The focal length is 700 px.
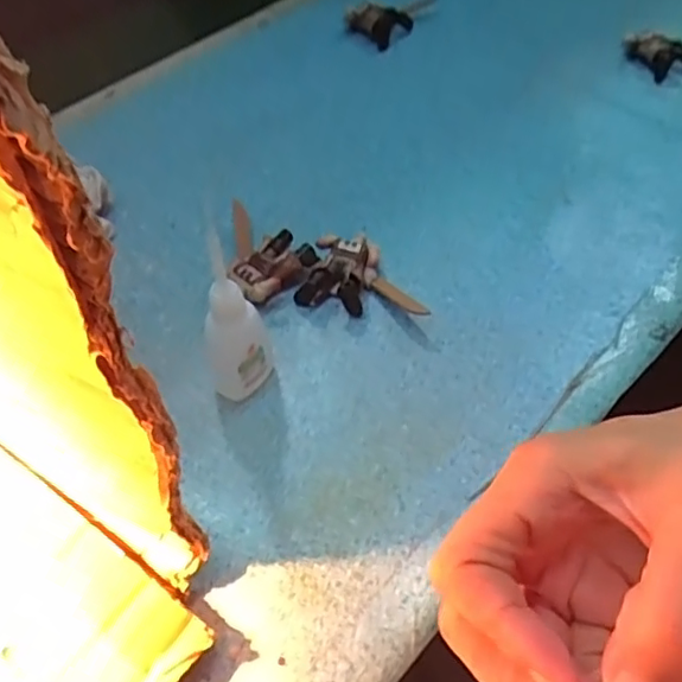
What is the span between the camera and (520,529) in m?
0.174

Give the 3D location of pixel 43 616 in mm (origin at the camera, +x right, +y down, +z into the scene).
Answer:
(-117, 108, 272)

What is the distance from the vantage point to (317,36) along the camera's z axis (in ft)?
1.849

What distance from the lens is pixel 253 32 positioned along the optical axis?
1.887 feet

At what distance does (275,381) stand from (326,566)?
0.342 ft

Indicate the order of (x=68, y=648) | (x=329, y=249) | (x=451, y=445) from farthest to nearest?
1. (x=329, y=249)
2. (x=451, y=445)
3. (x=68, y=648)

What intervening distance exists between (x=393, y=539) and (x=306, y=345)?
4.65 inches

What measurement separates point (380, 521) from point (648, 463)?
15.4cm

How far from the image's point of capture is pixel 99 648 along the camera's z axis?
0.264 meters

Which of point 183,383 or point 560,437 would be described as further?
point 183,383

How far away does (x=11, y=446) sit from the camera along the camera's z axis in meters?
0.325

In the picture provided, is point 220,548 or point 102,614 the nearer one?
point 102,614

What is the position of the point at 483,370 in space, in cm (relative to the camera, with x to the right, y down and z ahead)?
(7.4, 1.5, 35.8)

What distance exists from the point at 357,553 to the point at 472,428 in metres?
0.085

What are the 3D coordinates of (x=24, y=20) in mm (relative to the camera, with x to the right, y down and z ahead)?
(-380, -384, 866)

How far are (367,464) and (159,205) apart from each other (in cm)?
22.9

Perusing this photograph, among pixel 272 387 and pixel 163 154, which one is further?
pixel 163 154

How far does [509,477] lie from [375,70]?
1.452 feet

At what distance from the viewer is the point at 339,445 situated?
0.332 meters

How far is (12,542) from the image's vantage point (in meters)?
0.294

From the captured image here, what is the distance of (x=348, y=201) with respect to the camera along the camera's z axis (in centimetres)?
44.9

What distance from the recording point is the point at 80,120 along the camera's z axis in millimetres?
508

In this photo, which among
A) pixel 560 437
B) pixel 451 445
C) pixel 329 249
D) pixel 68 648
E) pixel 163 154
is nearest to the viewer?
pixel 560 437
